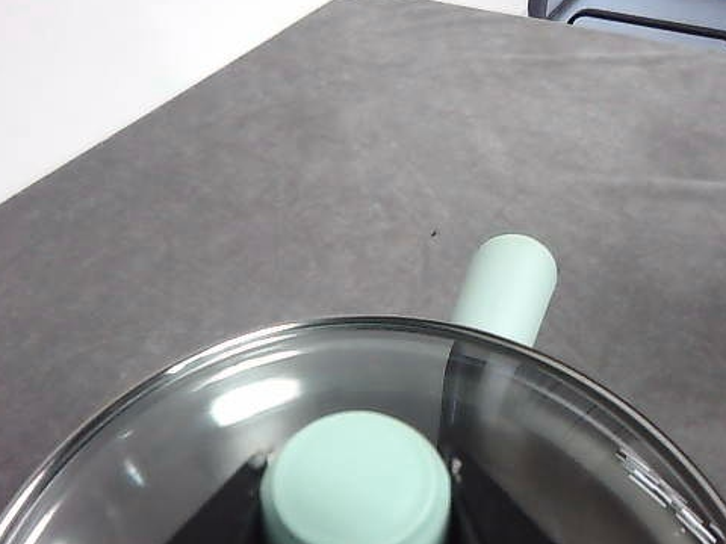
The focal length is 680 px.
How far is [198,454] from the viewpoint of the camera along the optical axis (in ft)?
0.56

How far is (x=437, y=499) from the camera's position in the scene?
107 mm

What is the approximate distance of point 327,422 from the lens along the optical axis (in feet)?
0.39

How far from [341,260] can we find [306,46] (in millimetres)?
326

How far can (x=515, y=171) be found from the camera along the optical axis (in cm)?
50.8

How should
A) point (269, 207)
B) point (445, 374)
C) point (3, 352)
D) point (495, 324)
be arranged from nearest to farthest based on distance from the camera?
point (445, 374), point (495, 324), point (3, 352), point (269, 207)

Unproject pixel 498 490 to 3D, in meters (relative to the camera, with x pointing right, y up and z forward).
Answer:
(0.020, -0.033, 0.102)

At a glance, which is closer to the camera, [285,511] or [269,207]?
[285,511]

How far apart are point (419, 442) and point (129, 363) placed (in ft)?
0.96

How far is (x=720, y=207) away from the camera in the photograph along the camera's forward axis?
0.47 meters

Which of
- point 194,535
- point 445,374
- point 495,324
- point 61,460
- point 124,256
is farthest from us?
point 124,256

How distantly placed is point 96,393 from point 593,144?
395 mm

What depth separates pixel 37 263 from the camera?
1.442ft

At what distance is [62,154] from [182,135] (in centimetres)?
9.1

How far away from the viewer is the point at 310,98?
0.60m

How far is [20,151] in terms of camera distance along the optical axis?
0.49 m

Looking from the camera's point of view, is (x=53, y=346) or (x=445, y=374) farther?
(x=53, y=346)

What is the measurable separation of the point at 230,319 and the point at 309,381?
0.23 meters

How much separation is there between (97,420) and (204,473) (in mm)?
29

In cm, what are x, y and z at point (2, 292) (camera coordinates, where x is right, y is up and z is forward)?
(-22.0, -1.3, 42.0)

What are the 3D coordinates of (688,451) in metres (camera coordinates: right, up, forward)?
(0.154, -0.085, 0.324)

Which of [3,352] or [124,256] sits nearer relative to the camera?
[3,352]

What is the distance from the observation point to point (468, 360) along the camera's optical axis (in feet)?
0.60
